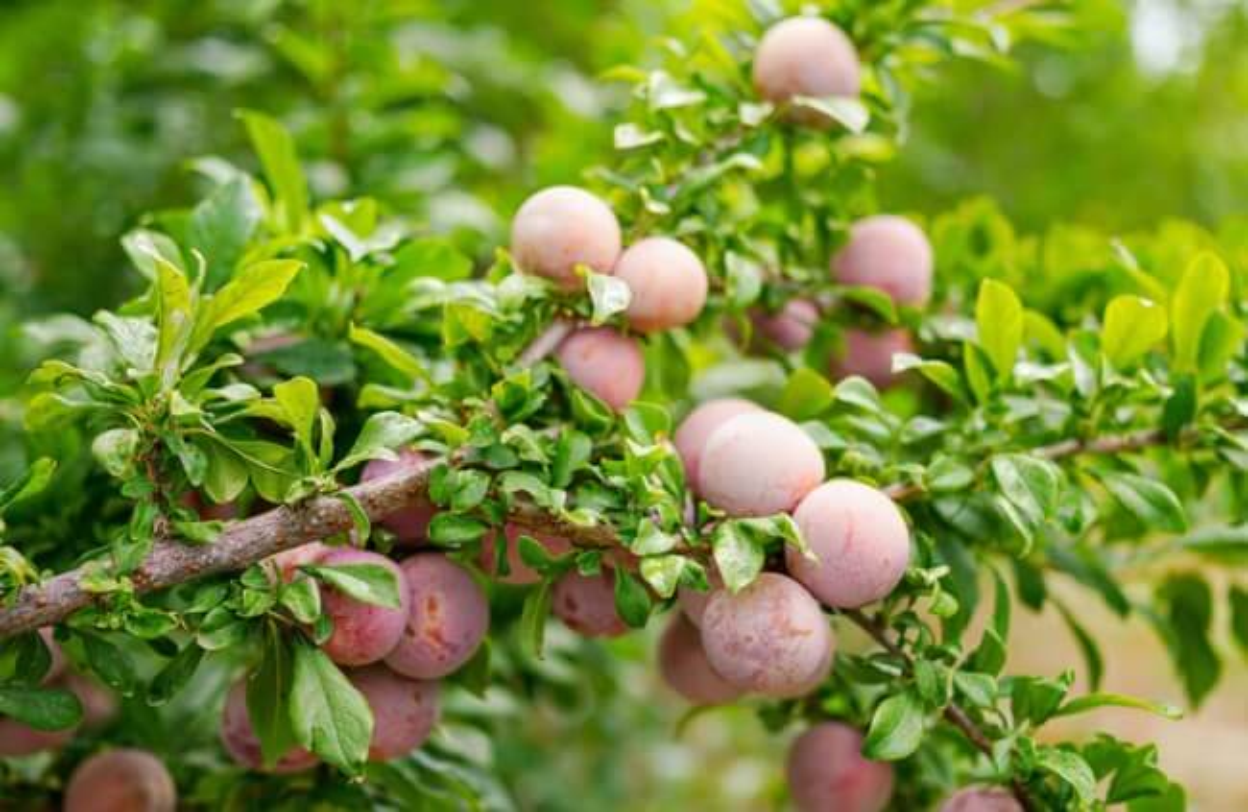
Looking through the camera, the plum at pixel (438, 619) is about 27.3 inches away.
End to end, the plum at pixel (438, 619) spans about 1.6 inches.
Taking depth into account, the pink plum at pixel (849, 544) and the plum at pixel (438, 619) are 5.5 inches apart.
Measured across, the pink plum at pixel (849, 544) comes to 1.6 inches.
